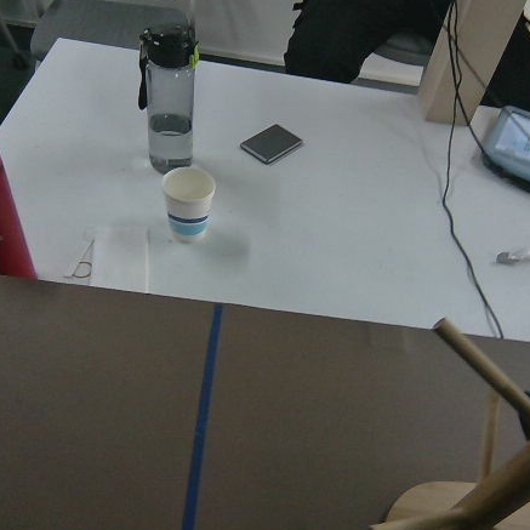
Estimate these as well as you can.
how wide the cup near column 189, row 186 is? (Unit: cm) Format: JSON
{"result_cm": 6.1}
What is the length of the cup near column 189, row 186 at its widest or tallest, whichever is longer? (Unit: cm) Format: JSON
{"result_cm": 10.9}
